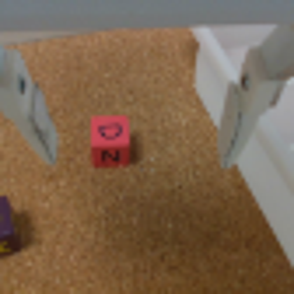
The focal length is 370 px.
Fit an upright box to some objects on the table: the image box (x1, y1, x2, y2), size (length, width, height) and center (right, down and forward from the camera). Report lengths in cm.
1. red letter cube: [91, 116, 130, 168], [3.6, 3.6, 3.6], [-3.5, -0.3, 35.5] cm

